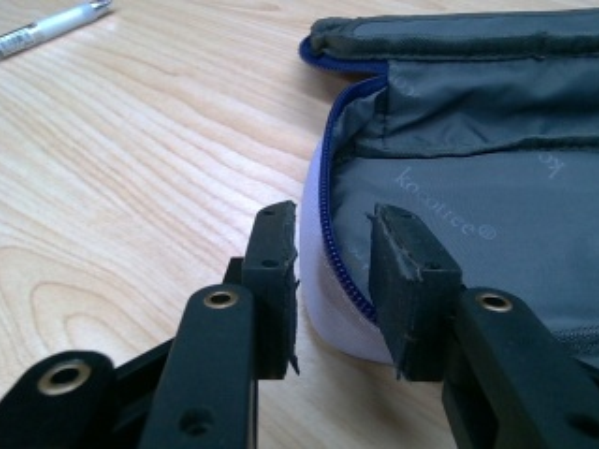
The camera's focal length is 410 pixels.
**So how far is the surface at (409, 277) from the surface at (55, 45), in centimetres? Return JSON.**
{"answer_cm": 28.8}

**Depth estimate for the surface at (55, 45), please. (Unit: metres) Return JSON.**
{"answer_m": 0.263}

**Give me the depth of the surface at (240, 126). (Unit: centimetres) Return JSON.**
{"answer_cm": 20.6}

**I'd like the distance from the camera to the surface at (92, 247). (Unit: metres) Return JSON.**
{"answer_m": 0.165}

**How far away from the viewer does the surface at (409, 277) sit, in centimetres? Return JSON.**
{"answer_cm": 7.6}

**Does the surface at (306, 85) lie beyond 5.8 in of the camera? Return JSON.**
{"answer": true}

